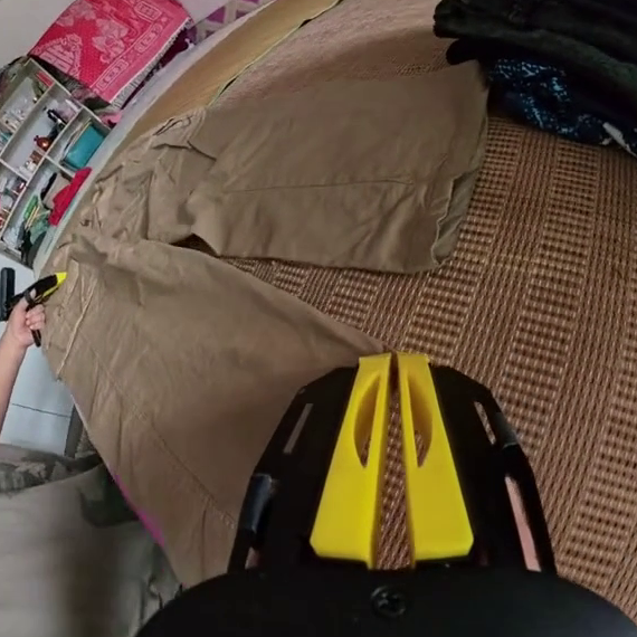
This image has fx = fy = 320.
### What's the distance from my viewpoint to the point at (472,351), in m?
0.170 meters

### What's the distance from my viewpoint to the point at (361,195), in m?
0.257 meters

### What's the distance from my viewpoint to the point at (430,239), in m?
0.207 meters

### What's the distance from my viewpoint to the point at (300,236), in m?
0.276 meters

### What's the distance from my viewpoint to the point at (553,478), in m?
0.121 meters

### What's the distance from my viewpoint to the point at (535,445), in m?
0.133 meters

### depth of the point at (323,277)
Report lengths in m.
0.248 meters

